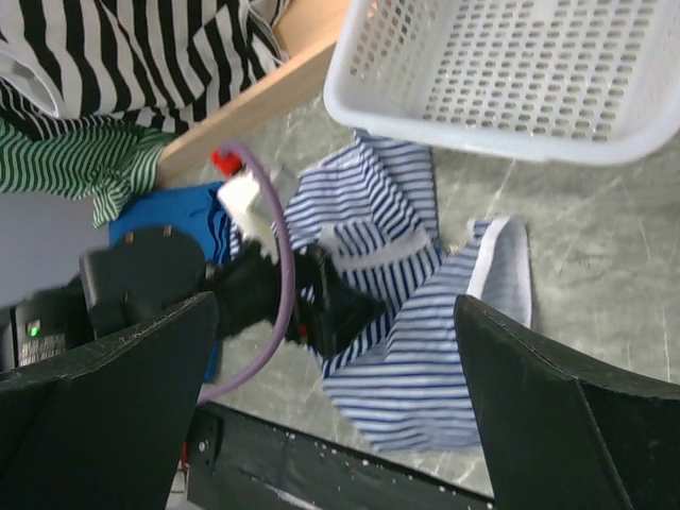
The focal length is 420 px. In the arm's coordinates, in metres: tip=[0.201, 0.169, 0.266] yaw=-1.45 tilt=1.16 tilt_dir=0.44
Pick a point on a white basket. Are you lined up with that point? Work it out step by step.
White basket: at (537, 80)
Spot straight below the gripper: (519, 319)
Offset right in the image ≈ 0.031 m
Offset up in the image ≈ 0.208 m
Image right, in the arm's axes = (cos(yaw), sin(yaw)) = (cos(-1.45), sin(-1.45)) = (0.121, -0.993)
Image up, in the arm's axes = (-sin(yaw), cos(yaw)) = (0.993, 0.121)
Move = offset right × image right + offset up × image up = 0.031 × (0.121, -0.993) + 0.208 × (0.993, 0.121) = (0.210, -0.006) m
New position = tip + move = (0.201, 0.169) + (0.210, -0.006) = (0.411, 0.163) m
Distance to move = √(0.210² + (-0.006)²) = 0.210 m
Lined up (within 0.02 m)? 0.210 ≥ 0.02, so no
